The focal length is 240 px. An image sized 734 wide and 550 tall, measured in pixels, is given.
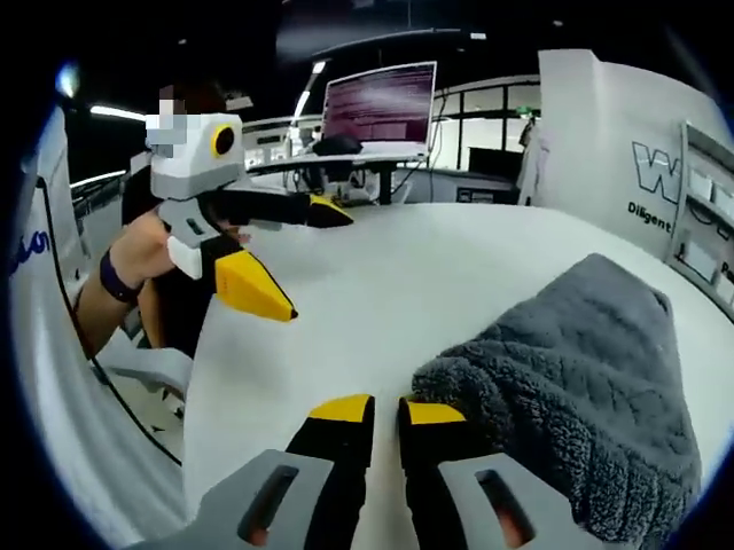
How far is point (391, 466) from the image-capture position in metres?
0.091

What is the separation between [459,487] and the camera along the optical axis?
44 millimetres

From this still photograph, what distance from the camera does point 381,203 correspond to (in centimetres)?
68.7

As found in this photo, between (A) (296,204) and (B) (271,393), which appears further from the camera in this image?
(A) (296,204)

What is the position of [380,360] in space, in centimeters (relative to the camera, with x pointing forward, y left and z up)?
(15.3, 0.1, -4.9)

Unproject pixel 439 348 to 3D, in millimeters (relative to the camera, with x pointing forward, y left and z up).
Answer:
(163, -41, -44)

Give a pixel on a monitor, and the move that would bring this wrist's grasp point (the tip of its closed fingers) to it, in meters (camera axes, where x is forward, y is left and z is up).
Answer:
[380,103], offset (0.349, 0.014, 0.507)

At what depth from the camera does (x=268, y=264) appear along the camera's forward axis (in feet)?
0.915

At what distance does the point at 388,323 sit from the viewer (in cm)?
18.7

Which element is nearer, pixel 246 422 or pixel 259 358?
pixel 246 422

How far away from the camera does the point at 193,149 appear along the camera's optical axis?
0.355 ft

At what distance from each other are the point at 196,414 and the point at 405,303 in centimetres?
18.5

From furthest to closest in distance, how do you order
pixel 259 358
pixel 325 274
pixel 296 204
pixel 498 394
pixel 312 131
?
pixel 312 131 → pixel 325 274 → pixel 296 204 → pixel 259 358 → pixel 498 394

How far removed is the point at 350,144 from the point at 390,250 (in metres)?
0.190

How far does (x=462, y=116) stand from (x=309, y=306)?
4793 millimetres

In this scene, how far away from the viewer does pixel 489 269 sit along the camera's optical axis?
275mm

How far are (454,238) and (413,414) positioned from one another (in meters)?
0.325

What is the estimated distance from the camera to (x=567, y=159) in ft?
5.513
